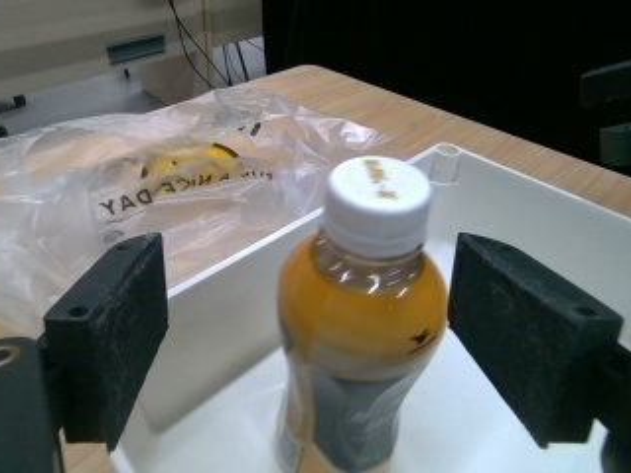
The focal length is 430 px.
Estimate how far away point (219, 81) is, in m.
1.781
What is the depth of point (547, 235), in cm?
28.3
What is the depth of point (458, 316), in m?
0.097
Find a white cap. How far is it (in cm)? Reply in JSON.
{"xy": [379, 196], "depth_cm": 11.4}
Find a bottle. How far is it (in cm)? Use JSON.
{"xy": [361, 282], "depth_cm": 12.3}
